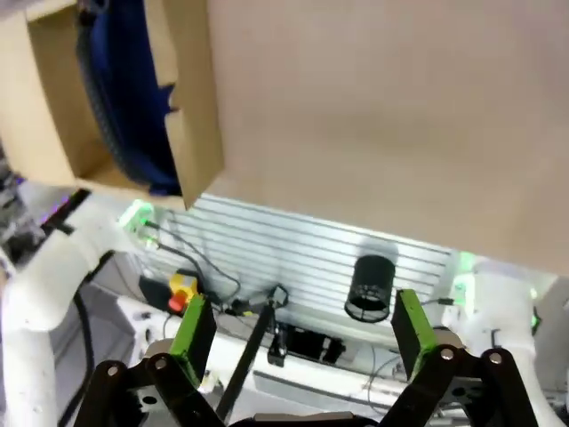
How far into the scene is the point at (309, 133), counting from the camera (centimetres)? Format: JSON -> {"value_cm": 31.4}
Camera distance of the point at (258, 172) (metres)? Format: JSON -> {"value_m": 0.367}
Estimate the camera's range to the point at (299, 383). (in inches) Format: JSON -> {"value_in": 33.7}
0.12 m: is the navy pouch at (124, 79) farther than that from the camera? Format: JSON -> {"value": true}
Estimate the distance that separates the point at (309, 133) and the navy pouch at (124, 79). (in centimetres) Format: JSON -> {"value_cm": 18.6}
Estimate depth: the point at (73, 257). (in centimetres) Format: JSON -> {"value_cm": 52.2}
